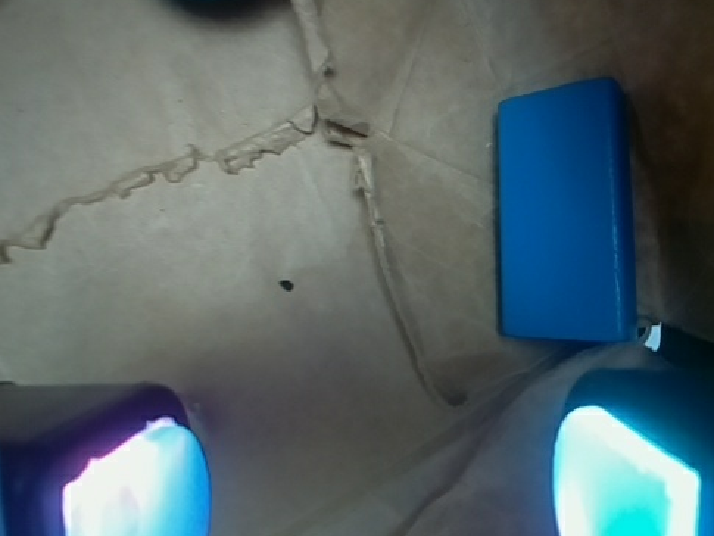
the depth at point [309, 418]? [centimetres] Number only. 13.9
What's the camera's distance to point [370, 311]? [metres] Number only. 0.142
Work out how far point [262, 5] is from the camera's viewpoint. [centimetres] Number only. 14.2
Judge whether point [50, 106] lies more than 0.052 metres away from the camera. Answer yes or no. Yes
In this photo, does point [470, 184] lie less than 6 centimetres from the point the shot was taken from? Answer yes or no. No
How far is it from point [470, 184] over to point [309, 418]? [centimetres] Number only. 8.3
